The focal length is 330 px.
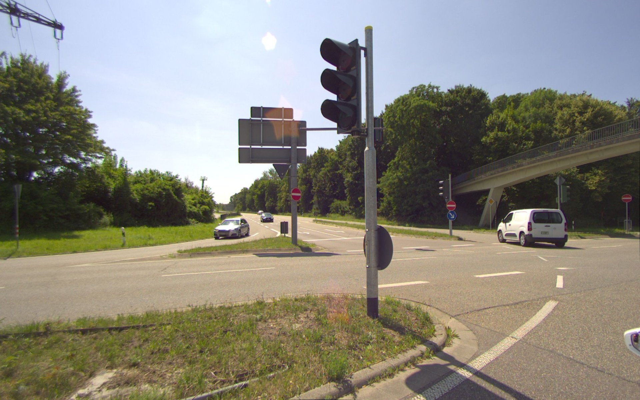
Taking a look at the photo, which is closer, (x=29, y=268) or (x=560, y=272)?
(x=560, y=272)

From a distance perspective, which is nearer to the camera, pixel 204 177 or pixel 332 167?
pixel 204 177

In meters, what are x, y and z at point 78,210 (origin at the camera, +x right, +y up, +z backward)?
(-16.34, -0.52, -21.99)

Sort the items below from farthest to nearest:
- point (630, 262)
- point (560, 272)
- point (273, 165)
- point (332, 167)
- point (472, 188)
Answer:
point (332, 167) > point (472, 188) > point (273, 165) > point (630, 262) > point (560, 272)

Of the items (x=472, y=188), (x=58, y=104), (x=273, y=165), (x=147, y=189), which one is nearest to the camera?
(x=273, y=165)

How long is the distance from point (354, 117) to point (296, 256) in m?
8.12

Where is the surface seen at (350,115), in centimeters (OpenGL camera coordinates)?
(35, 105, -411)

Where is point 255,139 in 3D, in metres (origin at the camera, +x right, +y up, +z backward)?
(-3.16, 2.87, -15.47)

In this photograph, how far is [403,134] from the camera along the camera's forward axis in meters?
44.6

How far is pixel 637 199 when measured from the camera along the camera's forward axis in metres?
42.4

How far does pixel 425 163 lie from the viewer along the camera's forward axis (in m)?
42.1

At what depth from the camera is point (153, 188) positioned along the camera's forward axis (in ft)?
96.8

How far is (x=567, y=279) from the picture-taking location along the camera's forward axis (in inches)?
277

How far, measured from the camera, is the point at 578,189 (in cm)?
3670

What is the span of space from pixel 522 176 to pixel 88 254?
3490 cm

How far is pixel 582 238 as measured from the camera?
1963 cm

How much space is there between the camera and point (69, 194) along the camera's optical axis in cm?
2172

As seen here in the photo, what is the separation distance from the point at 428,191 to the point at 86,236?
3611cm

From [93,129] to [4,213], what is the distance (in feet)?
33.1

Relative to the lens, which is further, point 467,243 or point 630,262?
point 467,243

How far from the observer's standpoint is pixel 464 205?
4574cm

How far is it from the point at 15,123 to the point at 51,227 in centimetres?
646

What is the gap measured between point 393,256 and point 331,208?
5905 centimetres
